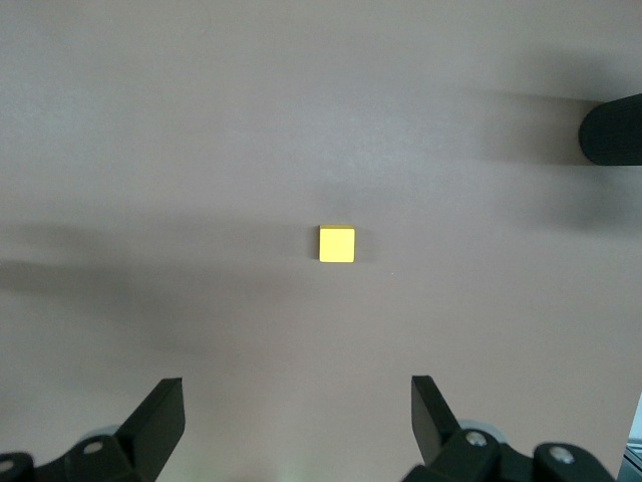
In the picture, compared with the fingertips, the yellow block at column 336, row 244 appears higher.
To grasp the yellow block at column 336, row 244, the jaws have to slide right.
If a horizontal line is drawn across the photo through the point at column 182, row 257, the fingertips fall below it.
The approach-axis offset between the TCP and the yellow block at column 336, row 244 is 0.41 m.
